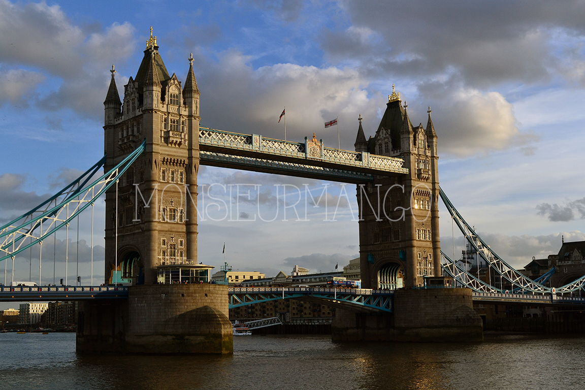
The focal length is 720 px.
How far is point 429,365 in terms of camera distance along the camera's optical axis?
59.5 metres

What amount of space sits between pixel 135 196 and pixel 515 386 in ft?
142

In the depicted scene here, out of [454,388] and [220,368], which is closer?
[454,388]

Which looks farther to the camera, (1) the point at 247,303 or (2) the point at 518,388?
(1) the point at 247,303

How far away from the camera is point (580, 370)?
2219 inches

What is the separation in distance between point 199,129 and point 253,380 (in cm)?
3452

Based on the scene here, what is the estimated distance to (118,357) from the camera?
66.2 meters

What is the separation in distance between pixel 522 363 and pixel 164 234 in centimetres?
3652

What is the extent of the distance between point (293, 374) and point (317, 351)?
24969mm

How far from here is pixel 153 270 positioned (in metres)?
71.5

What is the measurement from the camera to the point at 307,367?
59812mm

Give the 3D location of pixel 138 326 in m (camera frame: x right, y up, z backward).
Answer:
(-14.46, -12.36, -67.50)

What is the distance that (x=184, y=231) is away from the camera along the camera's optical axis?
7488cm

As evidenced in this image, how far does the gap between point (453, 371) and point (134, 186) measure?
3805 centimetres

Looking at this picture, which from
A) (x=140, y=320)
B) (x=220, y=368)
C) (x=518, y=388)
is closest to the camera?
(x=518, y=388)

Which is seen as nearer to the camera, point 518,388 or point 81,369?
point 518,388

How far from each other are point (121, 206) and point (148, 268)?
9.47 meters

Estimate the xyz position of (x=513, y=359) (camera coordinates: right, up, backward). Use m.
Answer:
(20.12, -14.98, -65.38)

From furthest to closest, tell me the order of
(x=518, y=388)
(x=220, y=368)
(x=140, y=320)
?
(x=140, y=320) > (x=220, y=368) > (x=518, y=388)

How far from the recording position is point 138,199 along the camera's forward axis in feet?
244

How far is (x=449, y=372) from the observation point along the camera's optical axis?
180 feet

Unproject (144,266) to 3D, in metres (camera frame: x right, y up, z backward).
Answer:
(-14.84, -7.23, -72.12)

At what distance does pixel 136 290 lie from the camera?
68.4 metres
